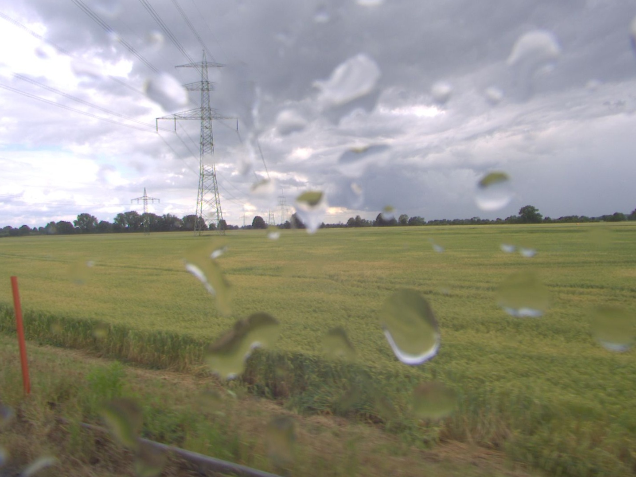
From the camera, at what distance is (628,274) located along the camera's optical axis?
20.1 meters

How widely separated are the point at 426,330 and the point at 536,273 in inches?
567

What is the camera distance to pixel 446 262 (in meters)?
29.6

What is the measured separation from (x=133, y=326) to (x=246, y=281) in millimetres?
11375

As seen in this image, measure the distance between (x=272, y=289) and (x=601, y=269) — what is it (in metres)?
18.2

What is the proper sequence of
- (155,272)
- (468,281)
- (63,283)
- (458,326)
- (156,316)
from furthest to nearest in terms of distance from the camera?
(155,272) → (63,283) → (468,281) → (156,316) → (458,326)

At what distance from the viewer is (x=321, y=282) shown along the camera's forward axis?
19.6 m

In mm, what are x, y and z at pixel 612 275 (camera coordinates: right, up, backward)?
(13544, -1653, -20017)

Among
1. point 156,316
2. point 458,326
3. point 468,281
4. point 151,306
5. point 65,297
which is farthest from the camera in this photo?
point 468,281

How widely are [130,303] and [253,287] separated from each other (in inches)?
214

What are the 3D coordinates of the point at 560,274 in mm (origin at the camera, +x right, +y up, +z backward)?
(11829, -1683, -21223)

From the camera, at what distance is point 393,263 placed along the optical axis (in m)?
30.2

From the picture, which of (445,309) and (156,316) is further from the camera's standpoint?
(445,309)

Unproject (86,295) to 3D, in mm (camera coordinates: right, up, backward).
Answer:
(-8660, -2044, -16202)

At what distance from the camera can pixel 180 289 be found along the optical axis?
698 inches

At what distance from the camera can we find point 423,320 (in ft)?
36.1

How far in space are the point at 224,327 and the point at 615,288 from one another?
1467 cm

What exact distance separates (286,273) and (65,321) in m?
13.6

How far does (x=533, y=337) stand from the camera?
369 inches

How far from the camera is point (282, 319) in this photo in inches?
443

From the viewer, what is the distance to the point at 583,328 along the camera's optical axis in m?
9.81

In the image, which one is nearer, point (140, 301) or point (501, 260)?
point (140, 301)

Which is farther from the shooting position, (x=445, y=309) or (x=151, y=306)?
(x=151, y=306)
